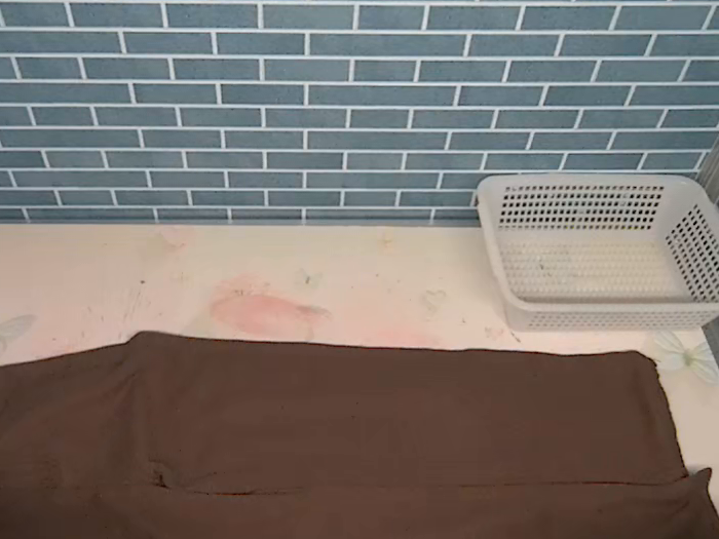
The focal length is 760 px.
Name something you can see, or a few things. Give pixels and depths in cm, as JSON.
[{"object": "white plastic basket", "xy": [568, 252], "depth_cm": 120.0}, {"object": "brown trousers", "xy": [169, 502], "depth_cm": 90.9}]
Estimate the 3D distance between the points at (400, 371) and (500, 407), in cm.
14.3
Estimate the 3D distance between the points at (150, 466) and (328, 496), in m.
0.219
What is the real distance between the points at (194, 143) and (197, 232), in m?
0.150
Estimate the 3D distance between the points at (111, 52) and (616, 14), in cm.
67.5
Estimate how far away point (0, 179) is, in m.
1.204
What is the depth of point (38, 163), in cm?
117.6
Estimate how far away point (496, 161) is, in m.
1.175
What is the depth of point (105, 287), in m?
1.155
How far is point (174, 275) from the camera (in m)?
1.166
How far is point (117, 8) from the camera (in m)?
0.979
